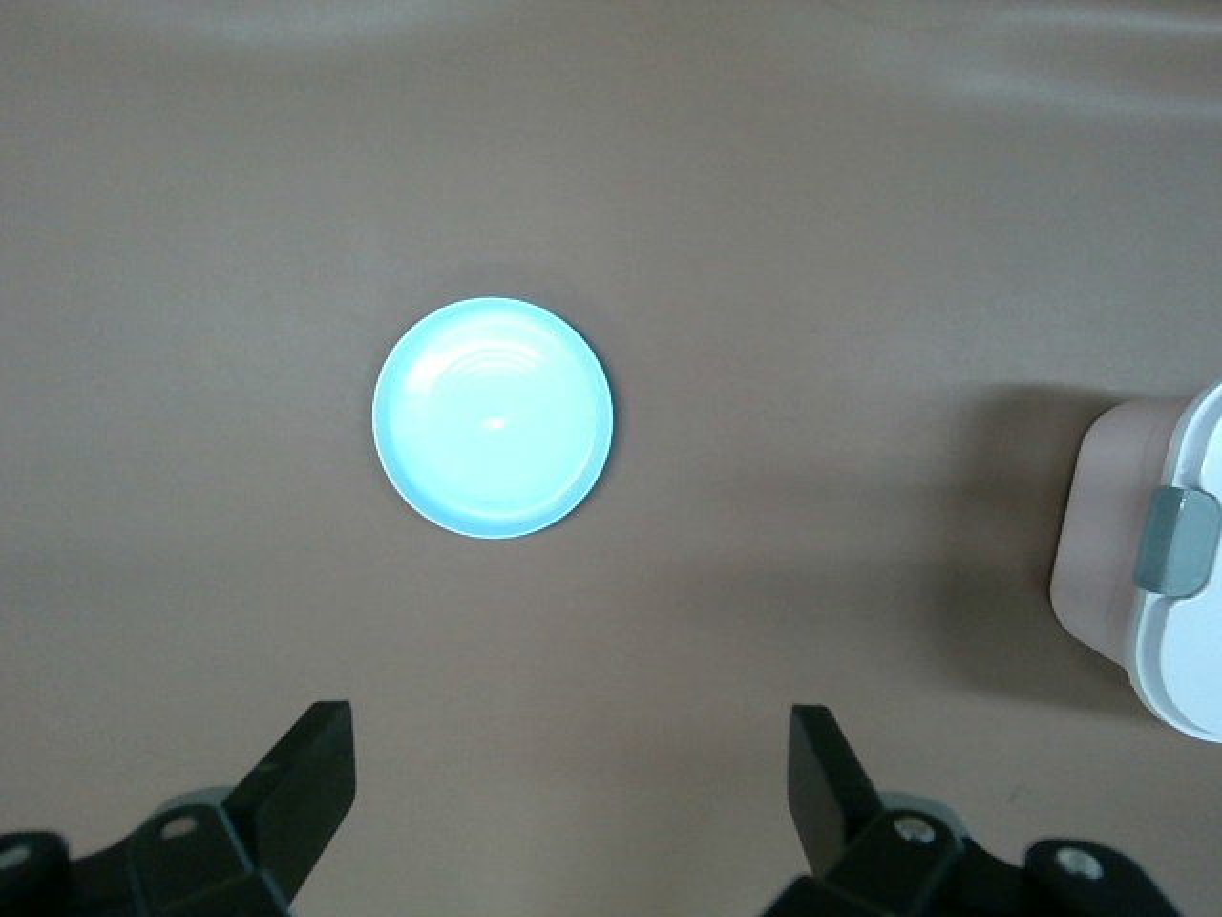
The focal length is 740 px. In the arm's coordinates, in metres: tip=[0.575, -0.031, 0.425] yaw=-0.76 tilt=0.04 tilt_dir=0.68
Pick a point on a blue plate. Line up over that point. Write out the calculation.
Blue plate: at (493, 392)
Spot straight below the gripper: (602, 518)
Gap right in the image: about -0.084 m
Gap up in the image: about 0.103 m
Image right, in the arm's axes = (cos(yaw), sin(yaw)) = (cos(-0.76), sin(-0.76)) = (0.725, -0.689)
Image up, in the arm's axes = (-sin(yaw), cos(yaw)) = (0.689, 0.725)
Move = gap right * image right + gap up * image up = -0.084 * (0.725, -0.689) + 0.103 * (0.689, 0.725) = (0.010, 0.133) m
New position = tip + move = (0.575, -0.031) + (0.010, 0.133) = (0.585, 0.102) m
Distance to move = sqrt(0.010^2 + 0.133^2) = 0.133 m
Lined up before the move (within 0.02 m)? 0.133 >= 0.02, so no
